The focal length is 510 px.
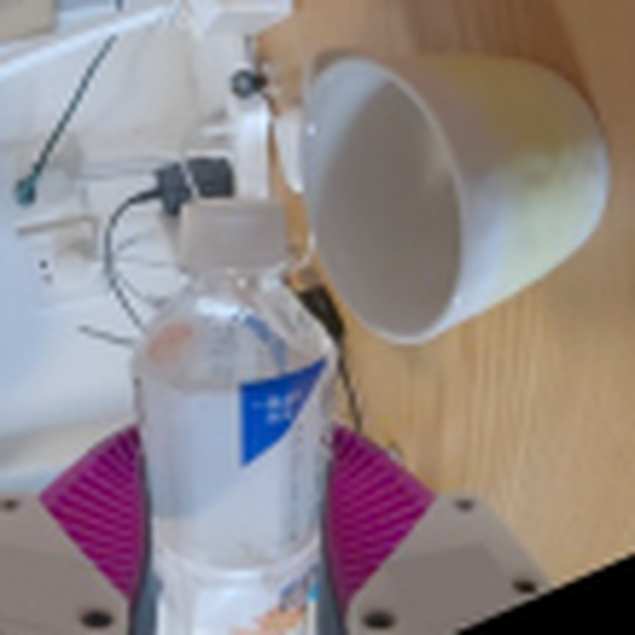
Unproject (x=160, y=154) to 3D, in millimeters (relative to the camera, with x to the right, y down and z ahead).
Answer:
(-163, -169, 494)

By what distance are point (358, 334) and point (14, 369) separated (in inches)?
15.12

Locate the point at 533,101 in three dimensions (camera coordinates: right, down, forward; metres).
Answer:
(0.070, -0.062, 0.139)

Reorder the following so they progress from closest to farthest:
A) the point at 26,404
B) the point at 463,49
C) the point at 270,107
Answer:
the point at 463,49 < the point at 270,107 < the point at 26,404

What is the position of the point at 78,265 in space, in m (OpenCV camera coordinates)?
(-0.250, -0.049, 0.493)

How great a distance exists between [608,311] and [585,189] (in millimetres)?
59

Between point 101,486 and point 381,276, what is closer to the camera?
point 101,486

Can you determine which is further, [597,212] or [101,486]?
[597,212]

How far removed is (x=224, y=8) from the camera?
27.5 centimetres

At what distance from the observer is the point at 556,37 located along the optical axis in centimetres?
15.6

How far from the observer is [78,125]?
0.45 meters

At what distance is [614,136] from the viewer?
6.02 inches

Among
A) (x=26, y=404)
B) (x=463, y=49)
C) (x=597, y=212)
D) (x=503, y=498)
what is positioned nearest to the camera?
(x=597, y=212)

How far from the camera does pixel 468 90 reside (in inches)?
5.04

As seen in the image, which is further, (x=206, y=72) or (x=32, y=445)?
(x=32, y=445)

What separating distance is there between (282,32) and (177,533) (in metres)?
0.34

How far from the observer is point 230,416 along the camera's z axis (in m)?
0.10

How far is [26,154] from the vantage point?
1.421ft

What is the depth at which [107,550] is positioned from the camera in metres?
0.09

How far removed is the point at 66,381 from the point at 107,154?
26.2 cm

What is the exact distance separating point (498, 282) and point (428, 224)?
0.196 ft

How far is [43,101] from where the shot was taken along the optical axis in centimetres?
42.4

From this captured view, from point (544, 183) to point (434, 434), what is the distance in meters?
0.23
